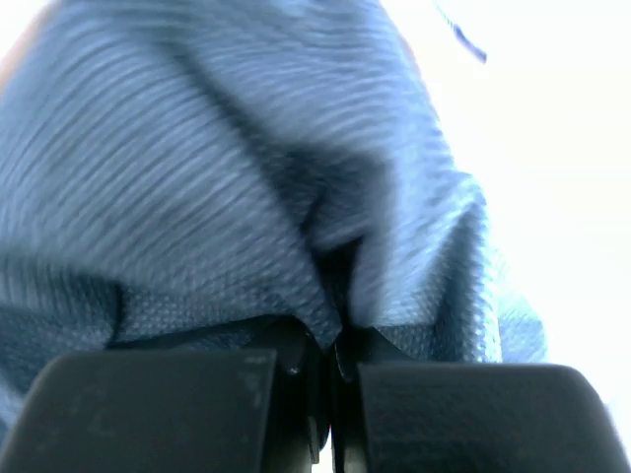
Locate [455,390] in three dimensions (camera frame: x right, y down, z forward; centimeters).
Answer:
(1.1, 1.3, 3.2)

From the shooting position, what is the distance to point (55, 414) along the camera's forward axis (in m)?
0.032

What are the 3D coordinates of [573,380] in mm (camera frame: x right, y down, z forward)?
(22, 13, 34)

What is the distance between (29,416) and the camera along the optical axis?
0.032m

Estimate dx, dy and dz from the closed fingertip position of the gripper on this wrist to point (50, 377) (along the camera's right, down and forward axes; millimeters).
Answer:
(-25, -6, -115)

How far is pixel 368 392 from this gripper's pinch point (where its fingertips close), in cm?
11.6

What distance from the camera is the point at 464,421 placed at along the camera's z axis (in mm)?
31

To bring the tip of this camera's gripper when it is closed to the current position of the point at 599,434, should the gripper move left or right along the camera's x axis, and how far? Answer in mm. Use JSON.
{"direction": "right", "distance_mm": 21}

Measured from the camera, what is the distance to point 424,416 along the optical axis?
31 millimetres

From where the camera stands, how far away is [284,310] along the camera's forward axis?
0.105 m

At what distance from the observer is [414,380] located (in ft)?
0.108

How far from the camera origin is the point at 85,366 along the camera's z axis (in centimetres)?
3.5

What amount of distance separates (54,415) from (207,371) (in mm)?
13

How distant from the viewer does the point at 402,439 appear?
3.0 centimetres

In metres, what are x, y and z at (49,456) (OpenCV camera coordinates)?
(-0.021, 0.017, 0.030)

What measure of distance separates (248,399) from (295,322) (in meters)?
0.063

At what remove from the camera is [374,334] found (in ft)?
0.297
